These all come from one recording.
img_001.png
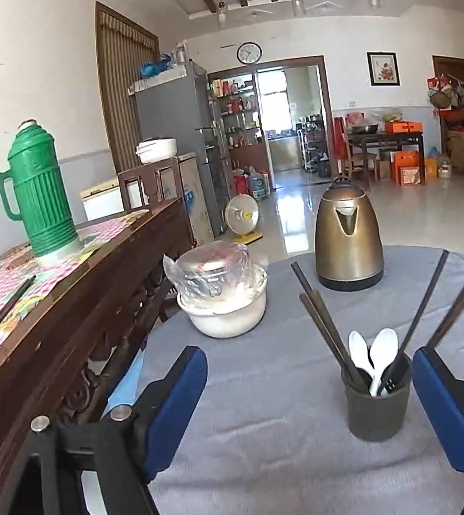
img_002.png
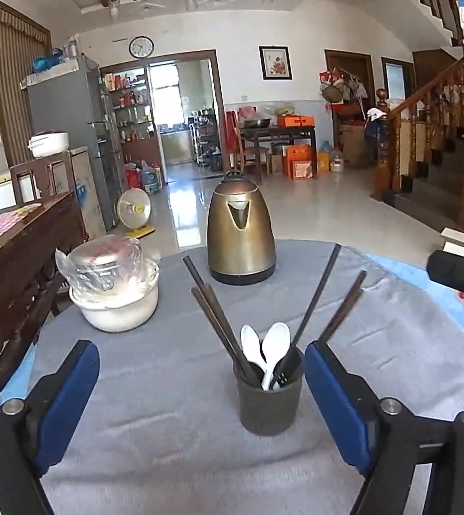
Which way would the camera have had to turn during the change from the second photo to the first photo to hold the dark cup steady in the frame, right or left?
right
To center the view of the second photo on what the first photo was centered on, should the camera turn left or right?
left
